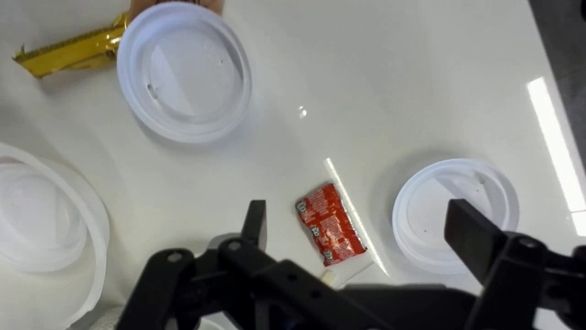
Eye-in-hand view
**Are the camera and the surface at (49, 151) separated by more than 0.38 metres?
a) No b) Yes**
a

**Are the camera and the surface at (310, 38) separated by more than 0.11 metres?
a) Yes b) No**
a

**Are the camera and the surface at (25, 22) separated by more than 0.2 metres?
a) No b) Yes**
b

**Are the camera and the surface at (458, 59) separated by more than 0.1 metres?
a) No b) Yes**
b

